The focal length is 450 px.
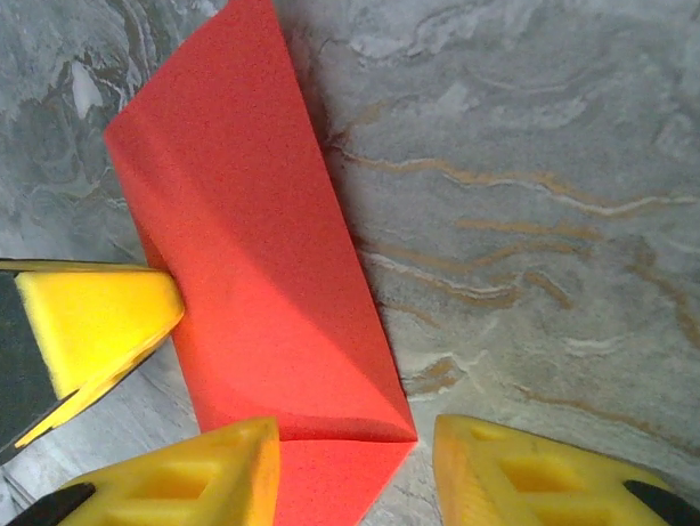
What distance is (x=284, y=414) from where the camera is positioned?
125mm

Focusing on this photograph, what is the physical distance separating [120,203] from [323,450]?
0.367 ft

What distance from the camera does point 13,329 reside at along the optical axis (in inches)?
4.54

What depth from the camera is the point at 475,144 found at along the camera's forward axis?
0.073 m

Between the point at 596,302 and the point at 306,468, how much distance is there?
0.092 metres

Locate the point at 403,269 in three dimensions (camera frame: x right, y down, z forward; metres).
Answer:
(0.011, 0.001, 0.089)

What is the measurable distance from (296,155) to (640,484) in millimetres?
83

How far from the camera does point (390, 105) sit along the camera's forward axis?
0.081 metres

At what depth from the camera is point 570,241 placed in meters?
0.068

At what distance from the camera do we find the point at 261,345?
0.122 metres

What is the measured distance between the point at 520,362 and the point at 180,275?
10.3 cm

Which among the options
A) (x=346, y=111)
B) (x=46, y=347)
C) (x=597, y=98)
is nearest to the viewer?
(x=597, y=98)

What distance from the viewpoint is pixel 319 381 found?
0.112m

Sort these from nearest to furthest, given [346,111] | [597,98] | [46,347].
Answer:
1. [597,98]
2. [346,111]
3. [46,347]

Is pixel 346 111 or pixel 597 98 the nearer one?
pixel 597 98

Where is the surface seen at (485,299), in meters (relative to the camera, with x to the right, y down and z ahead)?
(0.024, 0.007, 0.079)

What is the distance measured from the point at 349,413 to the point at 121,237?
11.3cm

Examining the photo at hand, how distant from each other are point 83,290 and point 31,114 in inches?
4.62

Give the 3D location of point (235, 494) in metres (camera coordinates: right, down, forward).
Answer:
(-0.016, 0.033, 0.063)

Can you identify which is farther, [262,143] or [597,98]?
[262,143]

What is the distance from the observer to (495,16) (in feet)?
0.216

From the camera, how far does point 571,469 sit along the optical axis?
0.067 m
